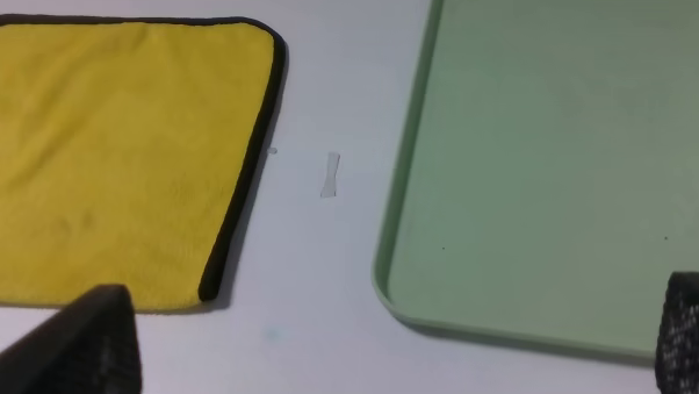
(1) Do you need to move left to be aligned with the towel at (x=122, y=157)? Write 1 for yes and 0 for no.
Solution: 1
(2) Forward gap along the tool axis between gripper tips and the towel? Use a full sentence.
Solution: The approach-axis offset between the TCP and the towel is 0.375 meters.
